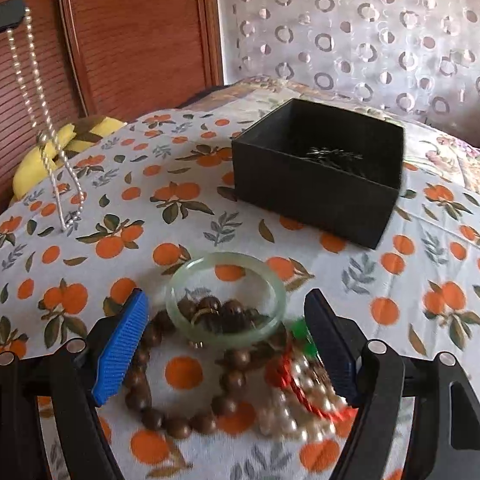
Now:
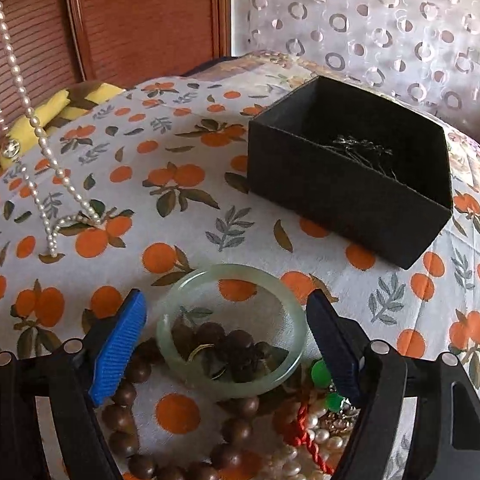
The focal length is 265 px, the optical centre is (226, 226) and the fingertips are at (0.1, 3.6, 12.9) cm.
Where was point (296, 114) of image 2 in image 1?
[275, 132]
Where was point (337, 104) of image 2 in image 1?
[311, 121]
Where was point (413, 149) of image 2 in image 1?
[380, 152]
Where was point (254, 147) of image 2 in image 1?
[238, 163]
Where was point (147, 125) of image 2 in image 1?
[150, 153]
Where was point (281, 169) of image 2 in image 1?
[261, 179]
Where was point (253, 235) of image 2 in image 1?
[242, 232]
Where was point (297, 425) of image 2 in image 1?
[283, 371]
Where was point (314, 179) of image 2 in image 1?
[289, 184]
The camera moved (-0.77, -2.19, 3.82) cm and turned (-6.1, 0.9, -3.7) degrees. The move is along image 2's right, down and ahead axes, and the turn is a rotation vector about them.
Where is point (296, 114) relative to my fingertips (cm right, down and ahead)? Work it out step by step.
In image 1: (275, 132)
Lens distortion: too large to triangulate
Depth by eye ~ 19.2 cm
Right of the camera ~ 5.6 cm
Down from the camera ~ -9.0 cm
From the fingertips = (right, down, depth) - fingertips = (5.6, -9.0, 19.2) - (0.1, 3.6, 12.9) = (5.5, -12.6, 6.3) cm
Would closing now pinch that exact spot? no
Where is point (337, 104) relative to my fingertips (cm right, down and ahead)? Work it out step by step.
In image 1: (311, 121)
Lens distortion: too large to triangulate
Depth by eye ~ 21.0 cm
Right of the camera ~ 10.2 cm
Down from the camera ~ -11.2 cm
From the fingertips = (right, down, depth) - fingertips = (10.2, -11.2, 21.0) - (0.1, 3.6, 12.9) = (10.1, -14.8, 8.1) cm
Would closing now pinch that exact spot? no
